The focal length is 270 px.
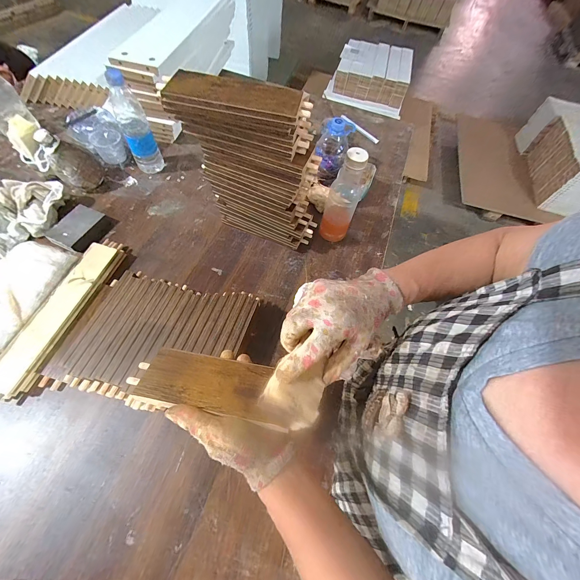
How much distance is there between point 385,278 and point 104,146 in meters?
0.723

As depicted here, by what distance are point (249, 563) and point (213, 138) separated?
0.600m

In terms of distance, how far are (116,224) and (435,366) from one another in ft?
2.164

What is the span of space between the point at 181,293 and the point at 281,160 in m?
0.276

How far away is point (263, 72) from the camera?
198.1cm

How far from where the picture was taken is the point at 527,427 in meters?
0.166

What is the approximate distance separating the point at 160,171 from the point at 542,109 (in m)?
2.303

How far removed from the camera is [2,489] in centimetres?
36.7

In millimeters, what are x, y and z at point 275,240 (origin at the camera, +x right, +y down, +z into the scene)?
(-31, -111, 595)

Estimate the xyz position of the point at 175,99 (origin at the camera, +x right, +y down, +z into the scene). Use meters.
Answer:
(-0.145, -0.242, 0.338)

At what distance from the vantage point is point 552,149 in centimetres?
157.6

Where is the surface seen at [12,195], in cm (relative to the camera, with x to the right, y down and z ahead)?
(-57.7, -19.7, 55.4)

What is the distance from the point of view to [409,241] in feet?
5.541

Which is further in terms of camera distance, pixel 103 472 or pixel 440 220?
pixel 440 220

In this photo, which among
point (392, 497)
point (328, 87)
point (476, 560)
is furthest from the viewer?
point (328, 87)

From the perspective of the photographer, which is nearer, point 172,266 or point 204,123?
point 204,123

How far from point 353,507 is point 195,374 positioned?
277mm

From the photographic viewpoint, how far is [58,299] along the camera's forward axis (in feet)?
1.552

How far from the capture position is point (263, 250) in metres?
0.599

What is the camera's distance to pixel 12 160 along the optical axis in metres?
0.640

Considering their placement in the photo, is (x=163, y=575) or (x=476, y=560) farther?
(x=163, y=575)

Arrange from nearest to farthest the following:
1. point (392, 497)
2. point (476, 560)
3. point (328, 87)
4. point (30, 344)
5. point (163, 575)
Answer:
point (476, 560) < point (392, 497) < point (163, 575) < point (30, 344) < point (328, 87)

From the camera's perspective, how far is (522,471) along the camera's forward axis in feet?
0.515
